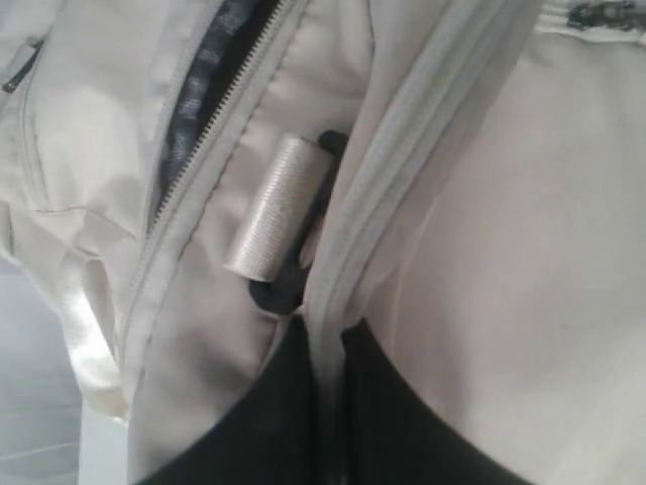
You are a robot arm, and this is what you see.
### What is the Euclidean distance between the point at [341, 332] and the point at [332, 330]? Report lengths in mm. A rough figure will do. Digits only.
3

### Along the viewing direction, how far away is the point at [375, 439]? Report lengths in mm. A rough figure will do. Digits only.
70

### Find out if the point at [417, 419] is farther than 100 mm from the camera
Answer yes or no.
No

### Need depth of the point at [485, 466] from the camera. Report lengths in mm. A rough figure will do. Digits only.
63

